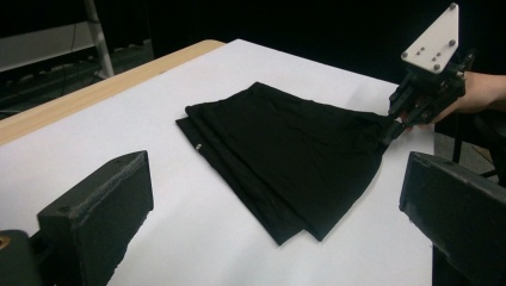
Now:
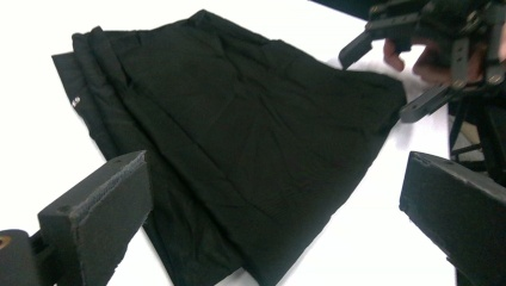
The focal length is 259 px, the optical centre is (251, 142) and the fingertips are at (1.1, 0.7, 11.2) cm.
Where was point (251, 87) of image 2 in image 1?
[296, 132]
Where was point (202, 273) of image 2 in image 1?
[287, 229]
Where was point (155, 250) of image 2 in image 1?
[258, 220]
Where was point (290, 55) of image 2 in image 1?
[318, 108]
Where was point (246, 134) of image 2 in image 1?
[297, 160]
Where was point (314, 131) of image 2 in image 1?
[338, 156]
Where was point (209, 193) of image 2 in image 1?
[283, 191]
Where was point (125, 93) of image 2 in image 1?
[228, 140]
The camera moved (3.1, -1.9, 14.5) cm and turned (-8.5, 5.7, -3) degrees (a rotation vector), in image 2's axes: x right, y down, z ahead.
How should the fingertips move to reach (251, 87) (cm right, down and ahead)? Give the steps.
Match in image 1: (296, 132)
Lens distortion: small
Corrected for the turn = (296, 132) rotated by (8.5, -5.7, 3) degrees = (272, 95)
Shift in x = 272 - 251 = 21 px
Pixels from centre = 272 - 251 = 21 px
Depth = (focal length · move right - pixels from centre · move ahead) / shift = (259 · 3.1 - 21 · 14.5) / 21 = (802.9 - 304.5) / 21 = 498.4 / 21 = 23.7 cm
Right of the camera = (x - centre x) · depth / focal length = (251 - 251) · 23.7 / 259 = 0.0 cm
Down from the camera = (y - centre y) · depth / focal length = (87 - 142) · 23.7 / 259 = -5.0 cm
Offset = (right, down, depth) - fingertips = (0.0, -5.0, 23.7) - (1.1, 0.7, 11.2) = (-1.1, -5.7, 12.5) cm
If I closed now, would that point be between the fingertips? no
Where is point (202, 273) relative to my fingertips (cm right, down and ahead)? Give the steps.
Match in image 1: (287, 229)
Lens distortion: small
Corrected for the turn = (287, 229) rotated by (8.5, -5.7, 3) degrees = (257, 188)
Shift in y = 188 - 273 = -85 px
Pixels from centre = 188 - 142 = 46 px
Depth = (focal length · move down - pixels from centre · move ahead) / shift = (259 · (-1.9) - 46 · 14.5) / (-85) = (-492.1 - 667) / (-85) = -1159.1 / (-85) = 13.6 cm
Right of the camera = (x - centre x) · depth / focal length = (202 - 251) · 13.6 / 259 = -2.6 cm
Down from the camera = (y - centre y) · depth / focal length = (273 - 142) · 13.6 / 259 = 6.9 cm
Offset = (right, down, depth) - fingertips = (-2.6, 6.9, 13.6) - (1.1, 0.7, 11.2) = (-3.7, 6.2, 2.4) cm
If I closed now, would that point be between the fingertips? no
